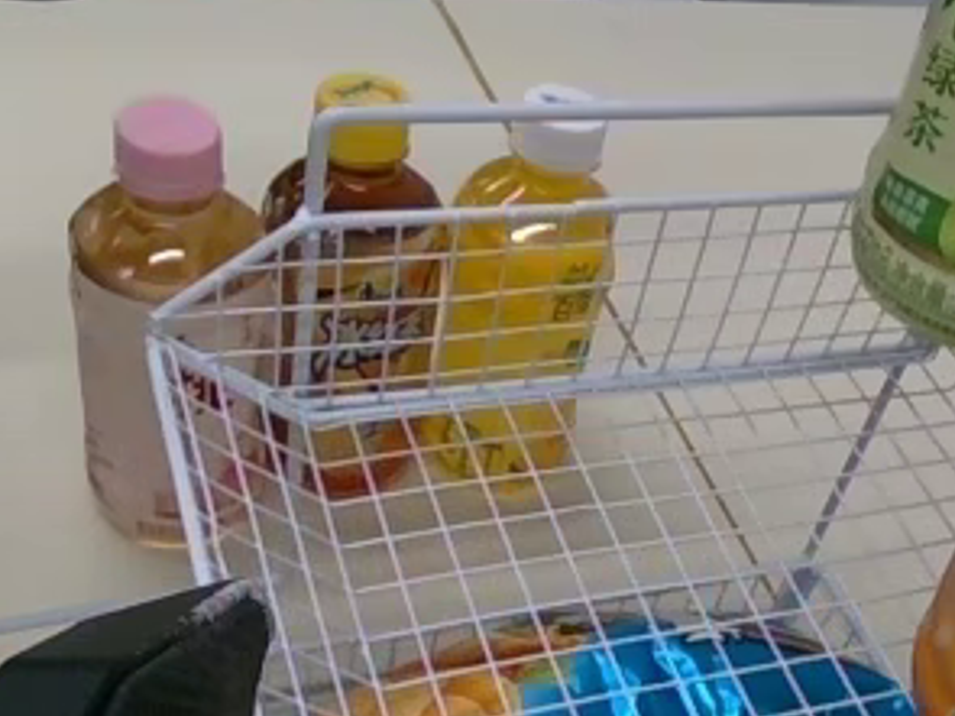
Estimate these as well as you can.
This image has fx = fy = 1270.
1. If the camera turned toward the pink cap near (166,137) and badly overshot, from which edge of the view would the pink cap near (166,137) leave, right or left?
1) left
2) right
2) right
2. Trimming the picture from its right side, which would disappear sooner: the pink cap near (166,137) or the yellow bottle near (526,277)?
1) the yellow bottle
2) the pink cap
1) the yellow bottle
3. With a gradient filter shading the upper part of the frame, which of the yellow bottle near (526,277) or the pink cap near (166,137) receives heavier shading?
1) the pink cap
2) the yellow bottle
1) the pink cap
